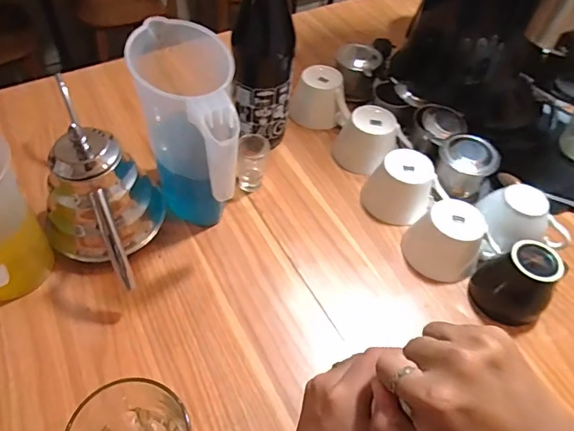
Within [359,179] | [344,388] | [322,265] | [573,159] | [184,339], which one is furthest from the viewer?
[573,159]

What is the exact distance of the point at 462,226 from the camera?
539mm

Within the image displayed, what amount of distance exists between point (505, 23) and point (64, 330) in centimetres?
70.1

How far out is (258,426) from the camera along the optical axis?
428mm

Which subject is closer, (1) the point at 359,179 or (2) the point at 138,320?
(2) the point at 138,320

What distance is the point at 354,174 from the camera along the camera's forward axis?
2.159 ft

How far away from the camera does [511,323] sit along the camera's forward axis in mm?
526

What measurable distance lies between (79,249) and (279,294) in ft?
0.820

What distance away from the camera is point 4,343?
453 millimetres

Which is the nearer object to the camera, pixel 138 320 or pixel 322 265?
pixel 138 320

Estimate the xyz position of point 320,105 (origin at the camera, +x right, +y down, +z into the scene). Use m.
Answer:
(0.049, -0.168, 0.695)

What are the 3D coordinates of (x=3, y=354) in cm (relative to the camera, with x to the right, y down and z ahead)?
(-30.0, 14.7, 44.6)

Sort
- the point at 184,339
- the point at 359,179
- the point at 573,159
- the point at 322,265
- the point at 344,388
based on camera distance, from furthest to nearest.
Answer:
the point at 573,159 → the point at 359,179 → the point at 322,265 → the point at 184,339 → the point at 344,388

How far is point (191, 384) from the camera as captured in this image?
1.474 feet

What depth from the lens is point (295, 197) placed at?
0.620 metres

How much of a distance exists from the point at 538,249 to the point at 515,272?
36mm

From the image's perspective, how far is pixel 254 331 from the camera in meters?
0.494

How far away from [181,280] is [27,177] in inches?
11.03

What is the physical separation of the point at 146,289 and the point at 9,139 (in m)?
0.343

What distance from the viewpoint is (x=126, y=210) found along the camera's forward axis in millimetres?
502

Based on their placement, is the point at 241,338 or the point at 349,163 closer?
the point at 241,338

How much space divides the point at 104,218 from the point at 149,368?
16.3 centimetres

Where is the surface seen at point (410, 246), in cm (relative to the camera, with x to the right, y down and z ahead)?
(15.2, 3.9, 57.2)
